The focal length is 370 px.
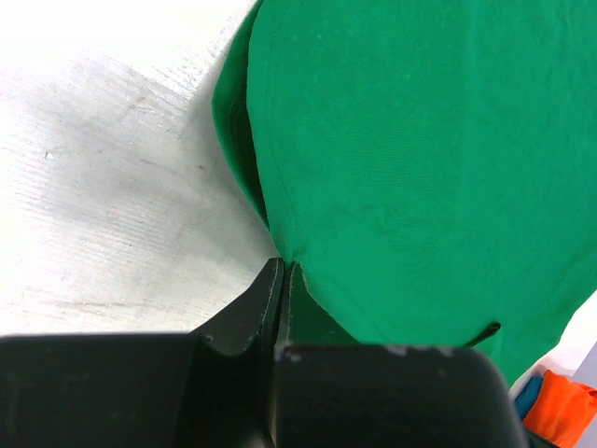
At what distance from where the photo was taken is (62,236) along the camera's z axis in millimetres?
190

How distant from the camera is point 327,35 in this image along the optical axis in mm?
200

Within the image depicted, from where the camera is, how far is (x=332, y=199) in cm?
22.8

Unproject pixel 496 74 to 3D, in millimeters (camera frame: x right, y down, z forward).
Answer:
(145, -112, 263)

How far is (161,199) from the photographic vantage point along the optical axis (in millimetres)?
208

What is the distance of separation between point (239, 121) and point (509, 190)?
0.248 metres

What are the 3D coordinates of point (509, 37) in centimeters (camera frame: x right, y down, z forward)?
(15.2, -13.5, 25.8)

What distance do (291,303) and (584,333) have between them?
73.9 centimetres

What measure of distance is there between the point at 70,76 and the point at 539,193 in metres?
0.371

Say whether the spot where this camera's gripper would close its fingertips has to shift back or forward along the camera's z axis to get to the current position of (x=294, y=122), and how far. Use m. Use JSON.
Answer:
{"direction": "forward", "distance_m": 0.050}

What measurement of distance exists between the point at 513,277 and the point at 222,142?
32.7 cm

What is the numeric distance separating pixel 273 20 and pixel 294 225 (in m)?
0.112

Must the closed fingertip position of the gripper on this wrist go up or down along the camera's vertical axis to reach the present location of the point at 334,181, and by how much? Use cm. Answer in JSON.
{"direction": "up", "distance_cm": 4.6}

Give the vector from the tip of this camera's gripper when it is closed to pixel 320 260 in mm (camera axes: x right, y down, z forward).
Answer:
(21, 4, 90)

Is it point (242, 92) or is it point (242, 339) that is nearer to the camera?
point (242, 339)

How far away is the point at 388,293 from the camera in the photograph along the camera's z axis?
0.293 meters

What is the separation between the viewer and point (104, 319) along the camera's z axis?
0.714 feet

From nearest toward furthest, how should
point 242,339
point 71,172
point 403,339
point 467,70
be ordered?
point 242,339
point 71,172
point 467,70
point 403,339

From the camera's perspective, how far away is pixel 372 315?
0.965 ft

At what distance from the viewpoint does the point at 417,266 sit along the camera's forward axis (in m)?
0.297

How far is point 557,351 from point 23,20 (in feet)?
2.467

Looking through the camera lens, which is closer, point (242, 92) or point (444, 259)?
point (242, 92)

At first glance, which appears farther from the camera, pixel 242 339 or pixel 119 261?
pixel 119 261

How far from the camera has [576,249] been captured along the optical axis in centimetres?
40.4

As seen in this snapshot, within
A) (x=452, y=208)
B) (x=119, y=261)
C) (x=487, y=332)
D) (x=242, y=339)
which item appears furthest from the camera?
(x=487, y=332)

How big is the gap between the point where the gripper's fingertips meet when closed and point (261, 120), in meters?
0.084

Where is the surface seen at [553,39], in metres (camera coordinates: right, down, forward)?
(0.194, -0.142, 0.273)
